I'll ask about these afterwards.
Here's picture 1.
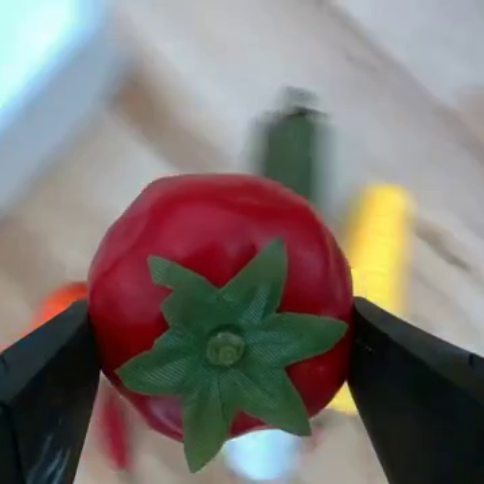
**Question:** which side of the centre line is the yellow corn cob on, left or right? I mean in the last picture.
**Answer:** right

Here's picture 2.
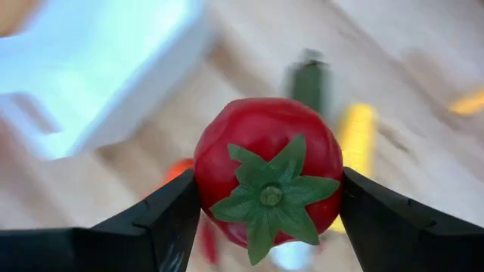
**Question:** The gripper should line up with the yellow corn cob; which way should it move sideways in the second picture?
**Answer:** right

